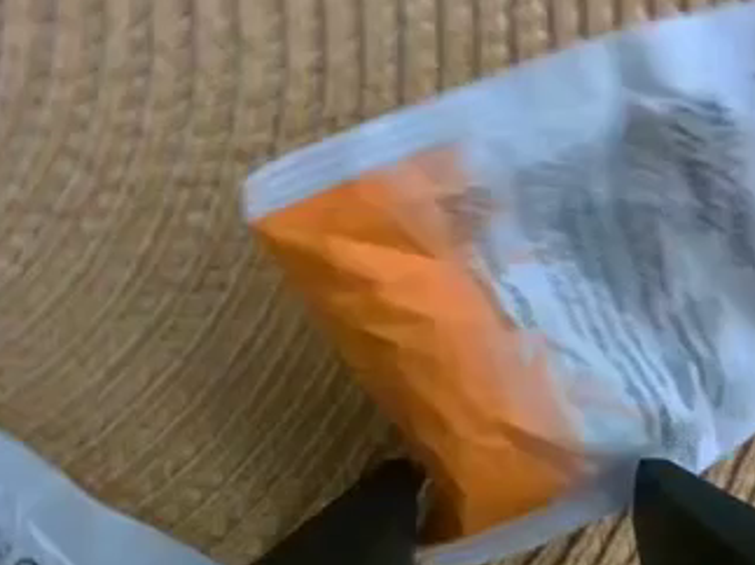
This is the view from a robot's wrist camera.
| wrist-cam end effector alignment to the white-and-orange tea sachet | right 4 mm; up 33 mm |
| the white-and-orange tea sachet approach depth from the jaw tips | 7 mm |
